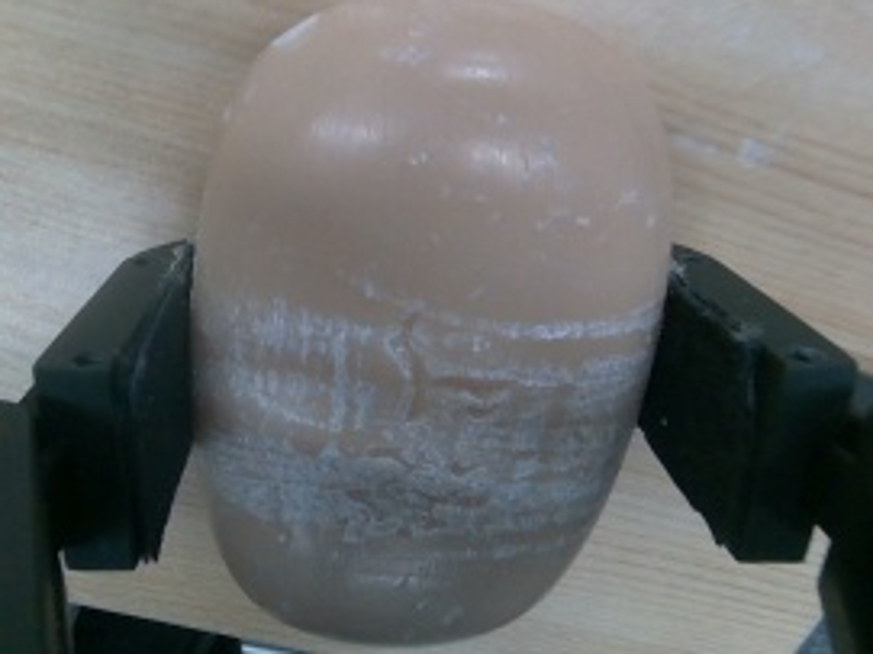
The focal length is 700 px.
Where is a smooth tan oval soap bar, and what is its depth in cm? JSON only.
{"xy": [433, 269], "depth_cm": 7.0}
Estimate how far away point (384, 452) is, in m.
0.075
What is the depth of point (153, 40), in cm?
9.2
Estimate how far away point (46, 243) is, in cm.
10.3
